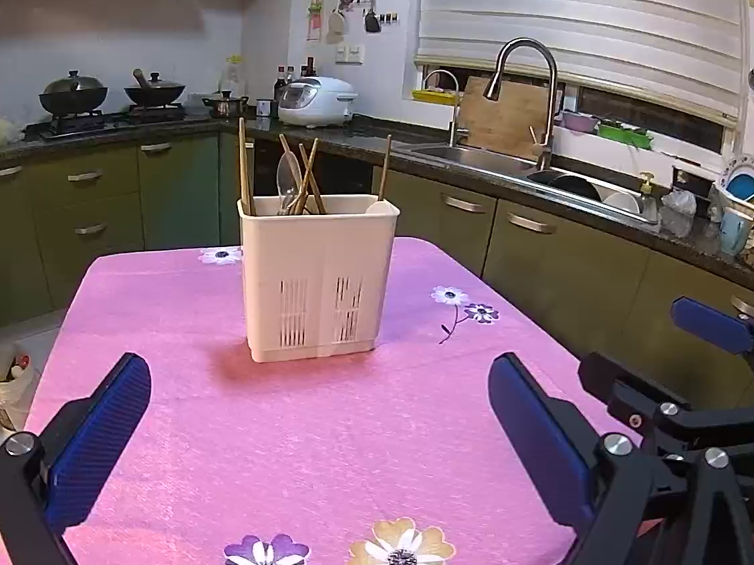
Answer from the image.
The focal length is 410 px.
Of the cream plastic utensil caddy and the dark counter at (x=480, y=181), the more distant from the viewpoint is the dark counter.
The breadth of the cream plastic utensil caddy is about 137 millimetres.
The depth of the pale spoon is 382 millimetres.
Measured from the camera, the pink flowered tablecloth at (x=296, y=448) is 306 millimetres away.
